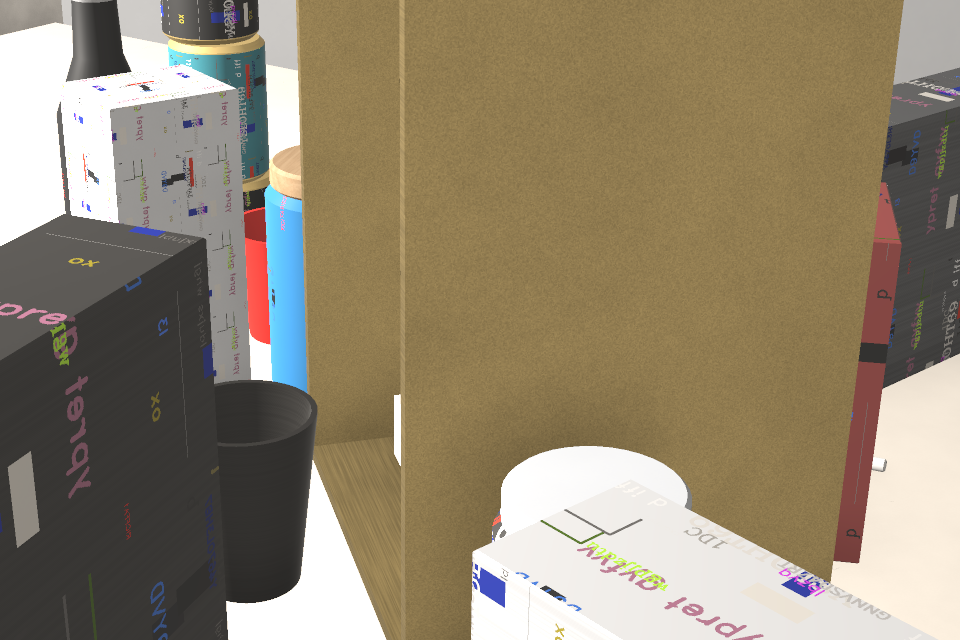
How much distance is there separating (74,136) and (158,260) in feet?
1.121

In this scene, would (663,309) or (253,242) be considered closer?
(663,309)

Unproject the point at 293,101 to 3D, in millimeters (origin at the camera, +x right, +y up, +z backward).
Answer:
(-188, 220, -1579)

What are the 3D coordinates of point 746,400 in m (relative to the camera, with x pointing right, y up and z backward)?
(0.118, -0.036, -0.693)

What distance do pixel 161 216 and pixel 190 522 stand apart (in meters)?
0.298

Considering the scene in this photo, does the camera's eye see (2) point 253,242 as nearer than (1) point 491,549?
No

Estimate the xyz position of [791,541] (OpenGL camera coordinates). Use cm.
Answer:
(14.5, -10.3, -73.2)

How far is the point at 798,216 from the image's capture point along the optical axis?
0.663 meters

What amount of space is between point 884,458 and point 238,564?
386mm

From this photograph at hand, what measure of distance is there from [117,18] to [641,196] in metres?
0.504

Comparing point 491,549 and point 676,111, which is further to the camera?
point 676,111

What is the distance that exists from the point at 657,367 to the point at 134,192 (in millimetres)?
339

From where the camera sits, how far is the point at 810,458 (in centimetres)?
71.6

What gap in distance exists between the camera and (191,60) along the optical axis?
3.884 feet

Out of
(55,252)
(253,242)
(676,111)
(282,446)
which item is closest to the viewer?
(55,252)

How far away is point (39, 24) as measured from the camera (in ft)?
6.095

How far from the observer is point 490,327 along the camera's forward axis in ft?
2.106

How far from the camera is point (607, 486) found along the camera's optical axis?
2.043ft

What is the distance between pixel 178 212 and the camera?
2.899 feet

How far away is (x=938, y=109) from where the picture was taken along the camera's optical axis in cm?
94.0

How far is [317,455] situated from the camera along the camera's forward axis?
0.883 m

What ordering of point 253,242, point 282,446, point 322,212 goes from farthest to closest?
point 253,242, point 322,212, point 282,446

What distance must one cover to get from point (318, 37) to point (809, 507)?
13.32 inches
